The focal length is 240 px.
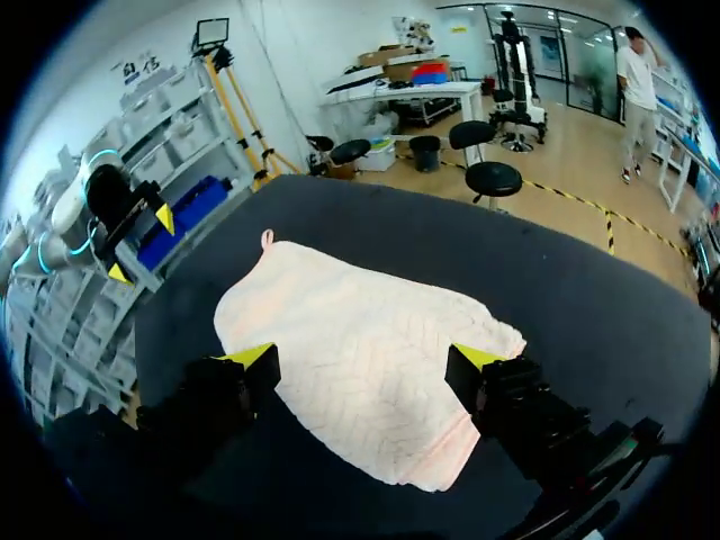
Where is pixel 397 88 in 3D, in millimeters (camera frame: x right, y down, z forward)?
(249, -1376, 1443)

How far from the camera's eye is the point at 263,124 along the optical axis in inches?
73.22

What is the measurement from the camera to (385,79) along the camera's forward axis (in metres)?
1.712

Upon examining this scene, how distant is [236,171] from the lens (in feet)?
6.383

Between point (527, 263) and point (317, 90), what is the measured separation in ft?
8.915

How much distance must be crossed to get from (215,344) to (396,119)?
307.0 cm

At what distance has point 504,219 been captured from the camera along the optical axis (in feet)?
0.977

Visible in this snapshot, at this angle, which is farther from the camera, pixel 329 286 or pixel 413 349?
pixel 329 286

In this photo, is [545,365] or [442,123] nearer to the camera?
[545,365]

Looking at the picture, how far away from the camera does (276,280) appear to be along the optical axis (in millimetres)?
301

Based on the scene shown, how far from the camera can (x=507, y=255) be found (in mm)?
259

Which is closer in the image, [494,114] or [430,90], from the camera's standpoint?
[430,90]

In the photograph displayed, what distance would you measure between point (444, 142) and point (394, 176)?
59.7cm

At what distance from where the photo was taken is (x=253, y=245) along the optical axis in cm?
46.3

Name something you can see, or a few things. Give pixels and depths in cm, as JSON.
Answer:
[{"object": "towel", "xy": [360, 360], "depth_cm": 19.7}]

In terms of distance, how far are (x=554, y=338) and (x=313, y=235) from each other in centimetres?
39.0

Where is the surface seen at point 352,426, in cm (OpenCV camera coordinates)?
(-1.0, 12.9, 15.9)

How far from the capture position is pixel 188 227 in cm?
141.0
